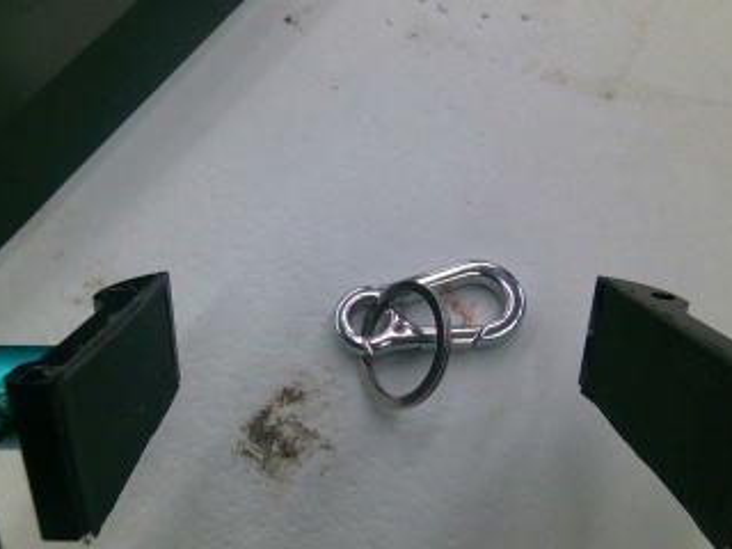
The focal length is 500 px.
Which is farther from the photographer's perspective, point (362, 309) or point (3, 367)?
point (362, 309)

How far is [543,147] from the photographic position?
15.9cm

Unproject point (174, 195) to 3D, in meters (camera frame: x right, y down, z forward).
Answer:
(-0.063, -0.026, 0.160)

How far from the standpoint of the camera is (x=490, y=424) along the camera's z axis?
0.12 metres

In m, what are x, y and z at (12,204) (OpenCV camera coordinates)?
(-0.114, -0.023, 0.151)

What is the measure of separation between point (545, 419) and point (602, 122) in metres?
0.10

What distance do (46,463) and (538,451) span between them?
0.10 meters

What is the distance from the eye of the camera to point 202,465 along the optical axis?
122mm

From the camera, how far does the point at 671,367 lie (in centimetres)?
7.7

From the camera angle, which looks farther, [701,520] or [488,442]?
[488,442]

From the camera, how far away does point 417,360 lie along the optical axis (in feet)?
0.43

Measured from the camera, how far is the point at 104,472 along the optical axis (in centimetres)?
6.8

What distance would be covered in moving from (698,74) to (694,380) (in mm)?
139

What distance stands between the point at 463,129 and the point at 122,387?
131 mm

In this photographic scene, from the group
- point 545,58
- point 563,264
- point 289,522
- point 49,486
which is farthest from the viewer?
point 545,58

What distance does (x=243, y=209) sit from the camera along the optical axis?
0.511 feet

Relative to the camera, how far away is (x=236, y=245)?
0.15 metres

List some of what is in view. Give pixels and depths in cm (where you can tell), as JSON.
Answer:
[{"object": "key ring", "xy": [428, 314]}, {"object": "brown stain", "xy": [280, 431], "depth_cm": 12.4}]
